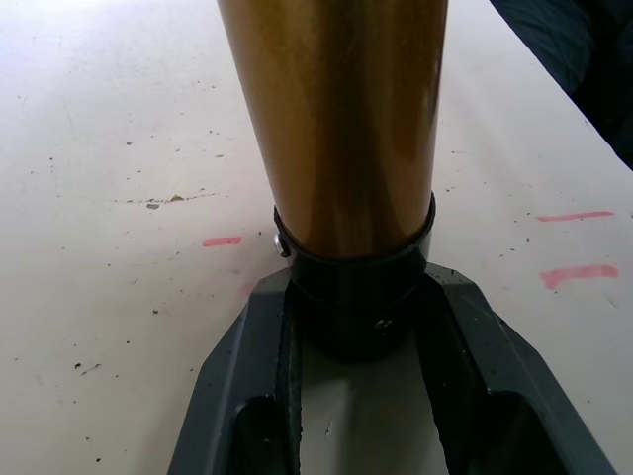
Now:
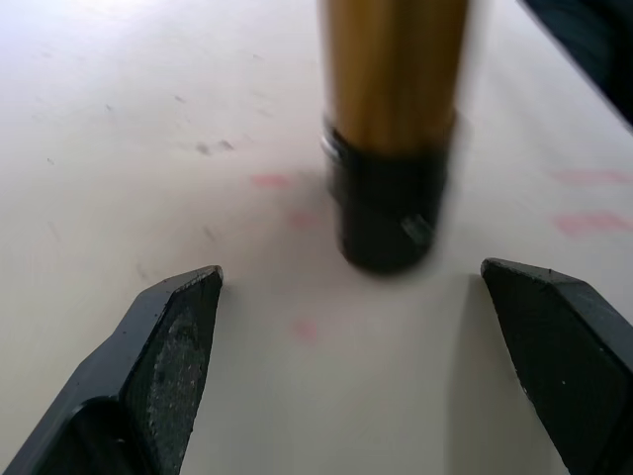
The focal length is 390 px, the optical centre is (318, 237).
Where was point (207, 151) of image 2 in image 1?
[158, 210]
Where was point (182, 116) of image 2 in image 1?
[132, 165]
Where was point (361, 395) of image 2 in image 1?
out of view
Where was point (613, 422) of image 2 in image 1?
on the gripper
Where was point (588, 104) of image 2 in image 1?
[572, 126]
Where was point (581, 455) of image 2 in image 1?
on the gripper
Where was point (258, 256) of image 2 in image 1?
[211, 342]
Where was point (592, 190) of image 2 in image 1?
[579, 235]
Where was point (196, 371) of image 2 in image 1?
on the gripper
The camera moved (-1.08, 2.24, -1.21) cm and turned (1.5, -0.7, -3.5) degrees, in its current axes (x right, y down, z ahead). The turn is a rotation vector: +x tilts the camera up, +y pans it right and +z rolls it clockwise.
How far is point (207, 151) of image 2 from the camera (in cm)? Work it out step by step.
In image 1: (158, 210)
Lens distortion: small
Corrected for the turn = (158, 210) rotated by (-1.5, 0.7, 3.5) degrees = (165, 211)
Disparity in y = 211 - 151 = 60 px
Pixels from centre = 211 - 237 = -26 px
Depth = (focal length * move down - pixels from centre * move ahead) / disparity = (390 * 2.24 - (-26) * (-1.21)) / 60 = (873.6 - 31.46) / 60 = 842.14 / 60 = 14.0 cm
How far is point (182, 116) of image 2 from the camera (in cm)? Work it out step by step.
In image 1: (132, 165)
Lens distortion: small
Corrected for the turn = (132, 165) rotated by (-1.5, 0.7, 3.5) degrees = (143, 165)
Disparity in y = 165 - 116 = 49 px
Pixels from centre = 165 - 237 = -72 px
Depth = (focal length * move down - pixels from centre * move ahead) / disparity = (390 * 2.24 - (-72) * (-1.21)) / 49 = (873.6 - 87.12) / 49 = 786.48 / 49 = 16.1 cm
